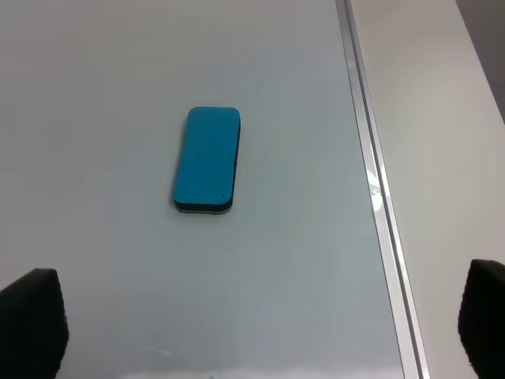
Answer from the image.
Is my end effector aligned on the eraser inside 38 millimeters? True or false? False
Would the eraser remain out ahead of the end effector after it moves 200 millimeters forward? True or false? True
